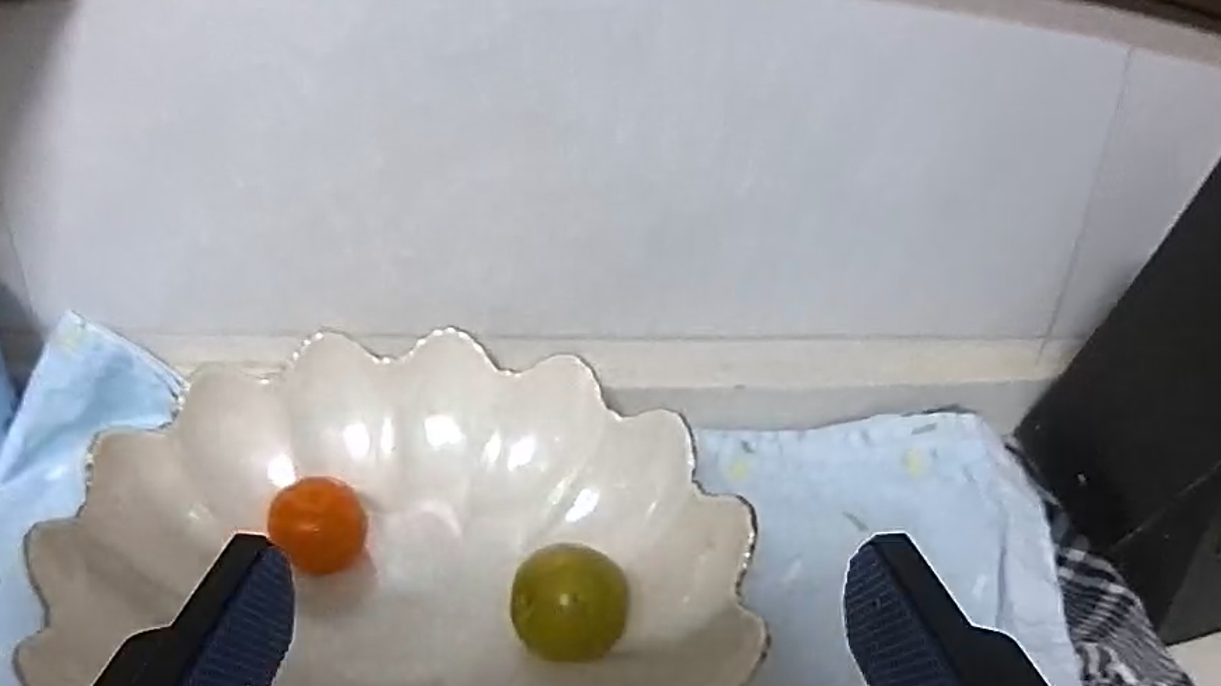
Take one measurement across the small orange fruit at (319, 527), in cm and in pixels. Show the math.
True span ≈ 4.3 cm
Edges: (291, 485), (346, 566)
Apparent span = √((346 - 291)² + (566 - 485)²) = 98 px
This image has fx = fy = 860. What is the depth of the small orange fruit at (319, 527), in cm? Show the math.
Depth = focal length · true span / apparent span = 860 · 4.3 / 98 = 37.7 cm
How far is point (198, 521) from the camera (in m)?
0.36
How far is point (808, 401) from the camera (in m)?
0.45
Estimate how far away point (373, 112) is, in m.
0.38
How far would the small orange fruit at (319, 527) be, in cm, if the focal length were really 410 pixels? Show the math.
Depth = focal length · true span / apparent span = 410 · 4.3 / 98 = 18.0 cm
